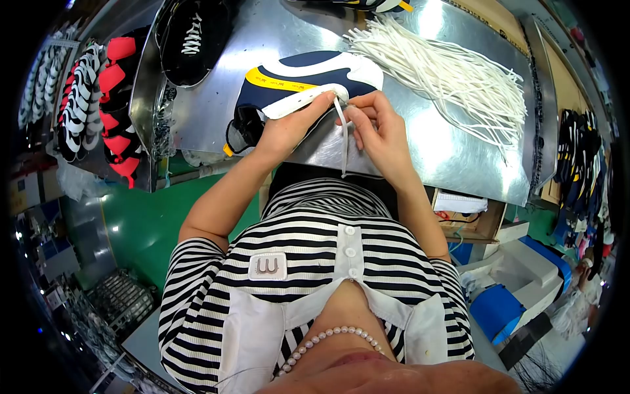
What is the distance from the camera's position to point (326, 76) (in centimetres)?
23.2

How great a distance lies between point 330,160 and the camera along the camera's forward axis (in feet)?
1.294

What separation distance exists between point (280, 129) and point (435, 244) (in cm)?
29.9

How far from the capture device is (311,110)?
0.787 feet

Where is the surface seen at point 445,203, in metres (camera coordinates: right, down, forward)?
(0.359, 0.040, 0.479)

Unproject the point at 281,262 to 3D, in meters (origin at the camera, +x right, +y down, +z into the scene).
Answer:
(-0.036, 0.075, 0.195)

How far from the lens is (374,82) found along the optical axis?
0.251 meters

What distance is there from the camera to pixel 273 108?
22.4cm

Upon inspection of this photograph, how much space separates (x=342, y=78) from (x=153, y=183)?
21.47 inches

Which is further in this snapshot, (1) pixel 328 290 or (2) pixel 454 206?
(2) pixel 454 206

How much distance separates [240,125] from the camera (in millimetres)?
266

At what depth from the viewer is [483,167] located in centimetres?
34.4

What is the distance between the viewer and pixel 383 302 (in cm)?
16.6

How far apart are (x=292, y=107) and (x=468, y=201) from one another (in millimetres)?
548

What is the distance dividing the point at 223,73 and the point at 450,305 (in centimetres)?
57.0

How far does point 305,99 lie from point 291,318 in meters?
0.242

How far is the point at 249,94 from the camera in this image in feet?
0.742

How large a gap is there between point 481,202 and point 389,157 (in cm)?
48.2

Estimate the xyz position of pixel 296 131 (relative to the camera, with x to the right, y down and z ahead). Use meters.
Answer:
(-0.025, -0.072, 0.246)
